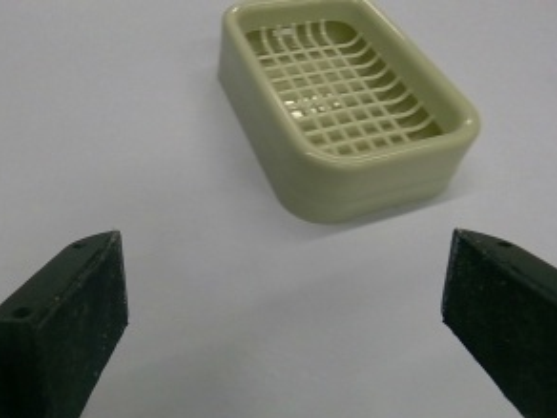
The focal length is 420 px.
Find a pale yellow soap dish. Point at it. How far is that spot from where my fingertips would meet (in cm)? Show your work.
Where the fingertips would meet: at (277, 256), depth ~ 11.4 cm
Pale yellow soap dish: at (359, 119), depth ~ 19.6 cm
Ahead = object depth - fingertip depth = 19.6 - 11.4 = 8.2 cm
Right of the fingertips ~ 4.6 cm
Down from the fingertips ~ -6.0 cm
Straight-line distance = sqrt(ahead**2 + right**2 + down**2) = sqrt(8.2**2 + 4.6**2 + (-6.0)**2) = 11.2 cm
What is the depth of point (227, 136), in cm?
20.0
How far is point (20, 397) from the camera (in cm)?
6.5
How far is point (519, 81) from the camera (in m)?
0.243
